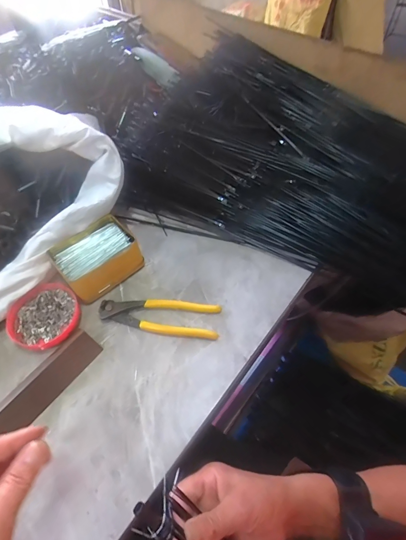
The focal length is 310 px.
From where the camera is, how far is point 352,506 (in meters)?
0.307

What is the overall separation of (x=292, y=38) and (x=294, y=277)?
478mm

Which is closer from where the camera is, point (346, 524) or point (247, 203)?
point (346, 524)

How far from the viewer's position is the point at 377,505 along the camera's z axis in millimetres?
323

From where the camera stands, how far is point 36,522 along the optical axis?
0.313 m

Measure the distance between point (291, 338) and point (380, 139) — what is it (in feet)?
2.674

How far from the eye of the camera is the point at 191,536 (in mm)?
265

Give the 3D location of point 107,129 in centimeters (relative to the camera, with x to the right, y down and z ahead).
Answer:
(-19.6, -28.8, 63.8)

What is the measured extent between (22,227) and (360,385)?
113.8 cm

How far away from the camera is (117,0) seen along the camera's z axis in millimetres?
2112

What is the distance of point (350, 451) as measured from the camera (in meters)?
0.960

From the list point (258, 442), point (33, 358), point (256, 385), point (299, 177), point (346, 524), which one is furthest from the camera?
point (256, 385)

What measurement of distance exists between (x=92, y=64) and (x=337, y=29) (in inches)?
80.27

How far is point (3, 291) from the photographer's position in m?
0.410

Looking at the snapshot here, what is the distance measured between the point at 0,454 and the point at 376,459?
1.082 m

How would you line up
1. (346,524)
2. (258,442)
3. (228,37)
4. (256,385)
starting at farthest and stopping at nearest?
(256,385)
(258,442)
(228,37)
(346,524)

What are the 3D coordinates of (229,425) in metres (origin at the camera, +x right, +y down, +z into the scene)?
(0.085, 0.503, 1.004)

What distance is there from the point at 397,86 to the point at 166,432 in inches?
29.10

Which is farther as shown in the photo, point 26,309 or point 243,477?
point 26,309

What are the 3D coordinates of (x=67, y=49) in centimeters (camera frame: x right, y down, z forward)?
(-27.7, -45.2, 63.6)

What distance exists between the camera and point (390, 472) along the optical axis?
1.178 feet

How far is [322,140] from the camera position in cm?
51.3

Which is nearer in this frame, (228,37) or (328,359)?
(228,37)
